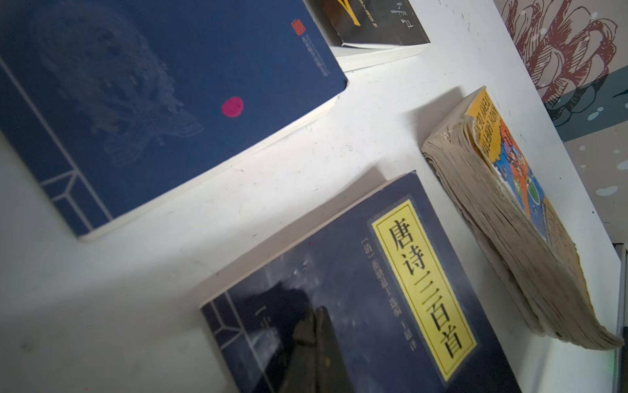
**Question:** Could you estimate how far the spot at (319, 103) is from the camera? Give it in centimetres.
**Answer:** 11.9

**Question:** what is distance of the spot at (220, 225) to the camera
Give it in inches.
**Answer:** 3.8

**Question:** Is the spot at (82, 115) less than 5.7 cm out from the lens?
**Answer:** no

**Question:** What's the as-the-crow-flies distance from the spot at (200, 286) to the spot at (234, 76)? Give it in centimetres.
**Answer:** 8.8

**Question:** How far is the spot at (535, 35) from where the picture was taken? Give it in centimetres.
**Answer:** 44.8

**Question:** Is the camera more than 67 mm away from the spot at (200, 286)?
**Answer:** yes

